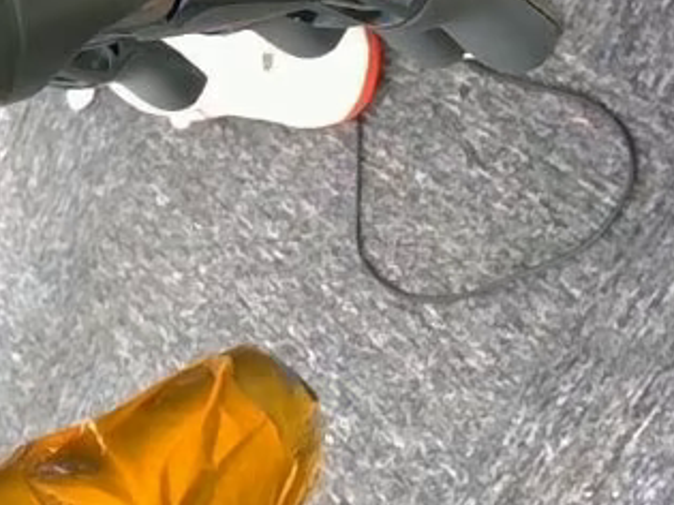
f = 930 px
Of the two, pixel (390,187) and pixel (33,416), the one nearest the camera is pixel (390,187).
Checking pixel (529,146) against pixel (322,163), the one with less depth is pixel (529,146).
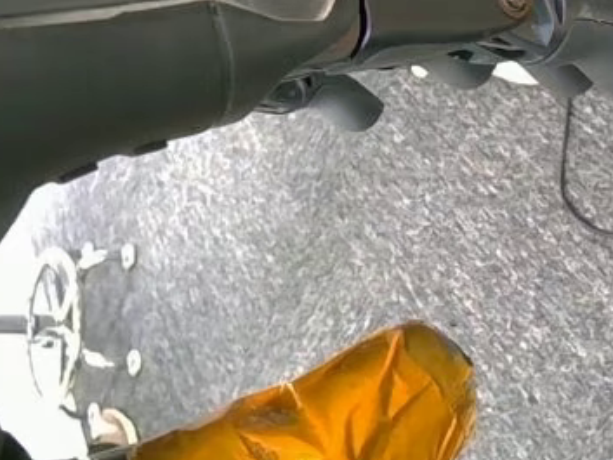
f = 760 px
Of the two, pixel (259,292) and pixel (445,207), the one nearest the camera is pixel (445,207).
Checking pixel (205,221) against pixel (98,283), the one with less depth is pixel (205,221).
